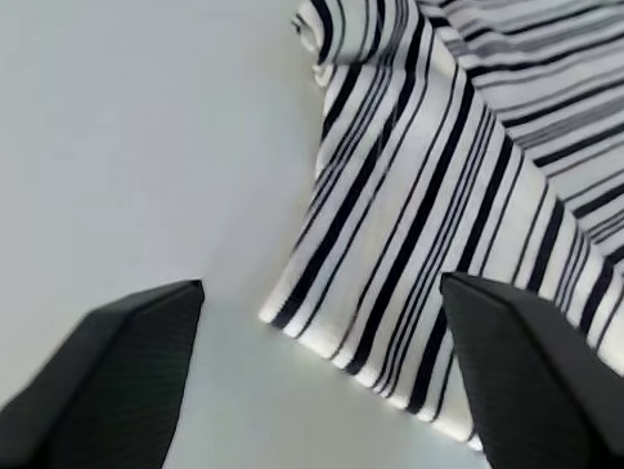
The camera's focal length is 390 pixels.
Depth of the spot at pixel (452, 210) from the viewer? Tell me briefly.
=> That's 5.1 in.
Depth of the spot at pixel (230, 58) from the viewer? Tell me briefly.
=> That's 5.0 in.
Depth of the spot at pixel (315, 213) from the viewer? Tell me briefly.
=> That's 4.5 in.
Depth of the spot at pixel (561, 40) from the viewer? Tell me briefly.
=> That's 7.2 in.
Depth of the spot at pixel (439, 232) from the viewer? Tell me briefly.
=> That's 4.9 in.
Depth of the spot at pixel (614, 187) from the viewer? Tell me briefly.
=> That's 6.3 in.
